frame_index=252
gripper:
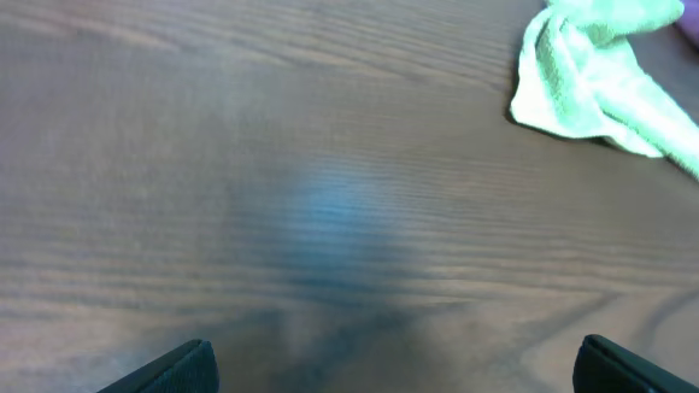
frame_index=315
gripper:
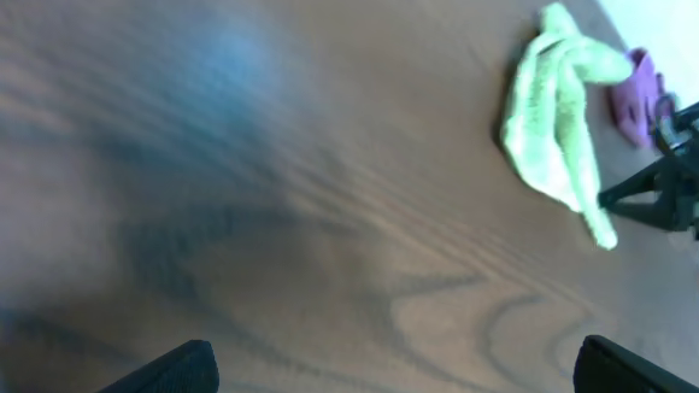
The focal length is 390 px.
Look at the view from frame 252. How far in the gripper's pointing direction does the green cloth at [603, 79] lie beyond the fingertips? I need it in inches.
12.6 inches

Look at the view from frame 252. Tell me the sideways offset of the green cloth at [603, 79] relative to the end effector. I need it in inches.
right by 8.0 inches

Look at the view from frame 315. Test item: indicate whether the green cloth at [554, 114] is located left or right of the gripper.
right

